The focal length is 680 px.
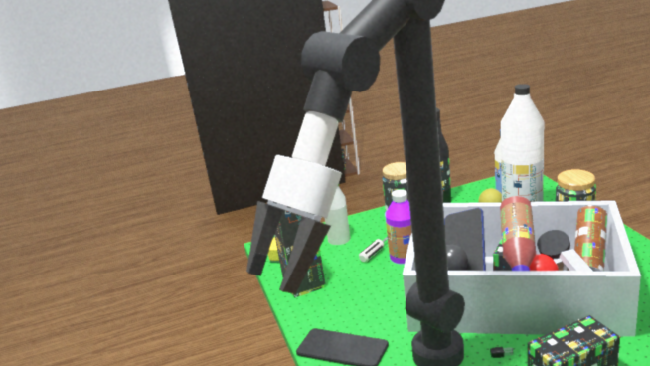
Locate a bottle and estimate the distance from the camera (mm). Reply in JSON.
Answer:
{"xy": [399, 227], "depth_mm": 1351}

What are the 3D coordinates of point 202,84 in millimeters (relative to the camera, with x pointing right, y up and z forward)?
(-518, 418, 2920)

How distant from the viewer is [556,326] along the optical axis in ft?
3.65

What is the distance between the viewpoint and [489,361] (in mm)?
1085

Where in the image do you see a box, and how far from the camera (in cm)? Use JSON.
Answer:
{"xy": [572, 357], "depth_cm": 96.8}

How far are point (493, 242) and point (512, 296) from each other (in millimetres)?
253

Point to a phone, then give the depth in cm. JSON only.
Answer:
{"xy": [343, 348], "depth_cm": 115.5}

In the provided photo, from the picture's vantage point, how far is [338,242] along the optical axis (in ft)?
4.90

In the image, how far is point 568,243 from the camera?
3.880 ft

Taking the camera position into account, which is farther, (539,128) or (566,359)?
(539,128)

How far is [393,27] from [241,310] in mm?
1772

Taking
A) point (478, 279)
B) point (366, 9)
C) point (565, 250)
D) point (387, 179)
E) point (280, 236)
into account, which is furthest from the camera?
point (387, 179)

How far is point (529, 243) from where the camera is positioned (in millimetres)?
1143

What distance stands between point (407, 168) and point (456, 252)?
27.2 centimetres

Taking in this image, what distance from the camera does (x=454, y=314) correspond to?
105.0 cm

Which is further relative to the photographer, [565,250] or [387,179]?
[387,179]

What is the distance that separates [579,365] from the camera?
3.212 feet

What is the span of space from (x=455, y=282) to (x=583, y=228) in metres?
0.27

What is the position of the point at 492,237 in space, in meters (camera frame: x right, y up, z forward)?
(0.337, -0.109, 1.343)

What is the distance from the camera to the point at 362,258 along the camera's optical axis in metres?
1.41
